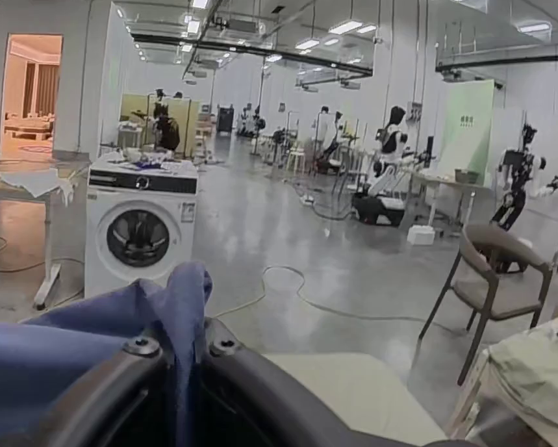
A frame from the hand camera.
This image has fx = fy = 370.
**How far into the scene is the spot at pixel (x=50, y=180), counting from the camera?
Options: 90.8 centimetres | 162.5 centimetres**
162.5 centimetres

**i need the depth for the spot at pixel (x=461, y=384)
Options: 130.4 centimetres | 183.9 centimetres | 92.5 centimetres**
183.9 centimetres

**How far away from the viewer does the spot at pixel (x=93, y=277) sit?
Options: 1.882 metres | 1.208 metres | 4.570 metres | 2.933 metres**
1.882 metres

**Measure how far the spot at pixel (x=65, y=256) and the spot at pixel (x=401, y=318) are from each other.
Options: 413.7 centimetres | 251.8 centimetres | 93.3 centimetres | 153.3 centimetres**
251.8 centimetres

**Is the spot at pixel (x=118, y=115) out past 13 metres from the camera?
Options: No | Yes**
No

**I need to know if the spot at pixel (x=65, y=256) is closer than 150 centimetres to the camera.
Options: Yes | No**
No

